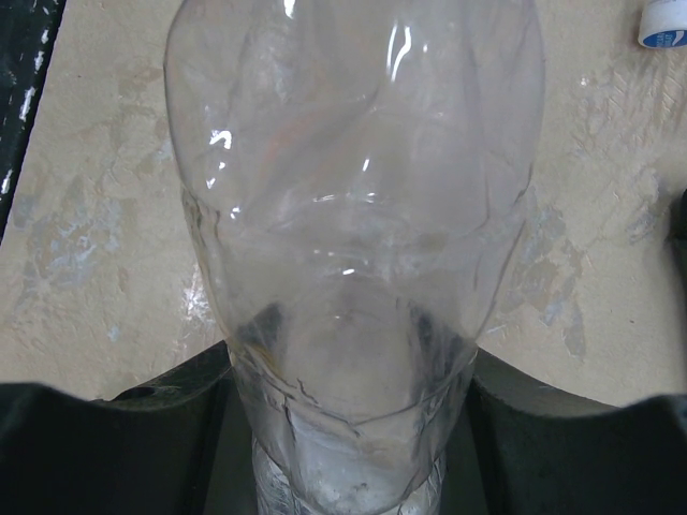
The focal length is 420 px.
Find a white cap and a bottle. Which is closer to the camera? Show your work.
White cap: at (663, 16), depth ≈ 21.2 cm
Bottle: at (354, 136), depth ≈ 23.4 cm
Comparison: 21.2 < 23.4
Answer: white cap
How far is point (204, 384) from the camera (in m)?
0.079
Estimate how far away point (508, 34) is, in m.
0.234
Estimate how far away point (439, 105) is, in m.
0.235
